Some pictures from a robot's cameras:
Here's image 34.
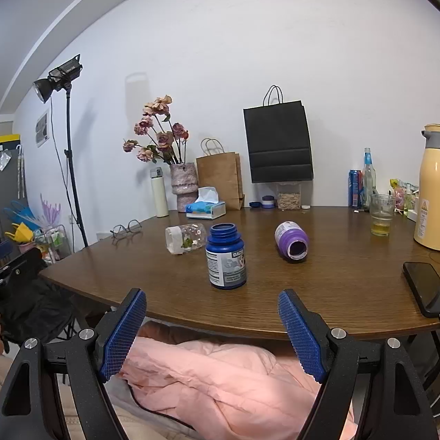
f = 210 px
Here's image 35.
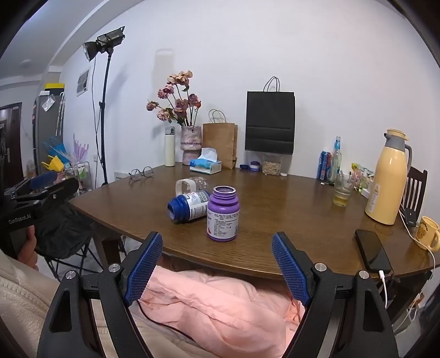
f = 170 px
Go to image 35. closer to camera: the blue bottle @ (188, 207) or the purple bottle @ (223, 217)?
the purple bottle
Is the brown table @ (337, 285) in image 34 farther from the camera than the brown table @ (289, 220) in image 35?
no
